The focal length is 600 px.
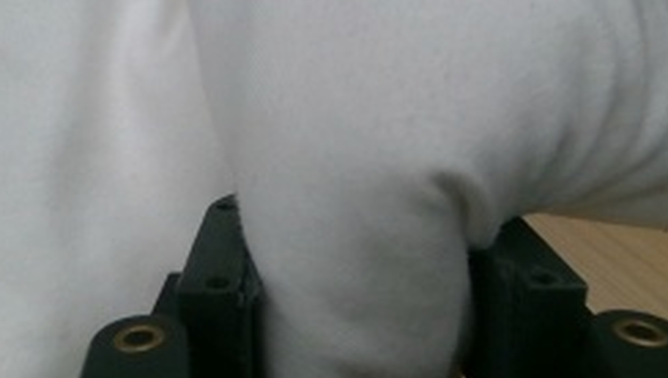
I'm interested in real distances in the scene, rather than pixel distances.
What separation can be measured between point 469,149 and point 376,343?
1.10 inches

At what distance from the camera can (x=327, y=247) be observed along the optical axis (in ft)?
0.235

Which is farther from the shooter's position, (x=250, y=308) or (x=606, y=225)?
(x=606, y=225)

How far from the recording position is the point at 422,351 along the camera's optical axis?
79 millimetres

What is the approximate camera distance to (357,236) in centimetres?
7.0

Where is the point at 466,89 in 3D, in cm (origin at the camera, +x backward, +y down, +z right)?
(-6.5, -1.1, 1.4)

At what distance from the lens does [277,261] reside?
0.075 m

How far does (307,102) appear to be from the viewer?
70 millimetres

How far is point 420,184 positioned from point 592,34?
0.084 feet

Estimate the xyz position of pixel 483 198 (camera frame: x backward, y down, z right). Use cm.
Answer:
(-7.1, 0.1, 1.7)

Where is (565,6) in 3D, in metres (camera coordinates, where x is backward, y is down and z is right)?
(-0.066, -0.020, 0.025)

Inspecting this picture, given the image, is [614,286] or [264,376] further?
[614,286]

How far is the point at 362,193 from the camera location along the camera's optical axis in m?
0.068

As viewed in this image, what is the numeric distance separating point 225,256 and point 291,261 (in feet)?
0.036

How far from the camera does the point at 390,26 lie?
0.067m

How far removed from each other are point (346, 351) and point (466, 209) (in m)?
0.024

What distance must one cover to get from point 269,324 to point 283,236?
1.3cm

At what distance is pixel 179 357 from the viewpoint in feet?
0.206

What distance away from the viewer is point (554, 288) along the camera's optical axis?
0.235 feet

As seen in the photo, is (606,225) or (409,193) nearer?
(409,193)
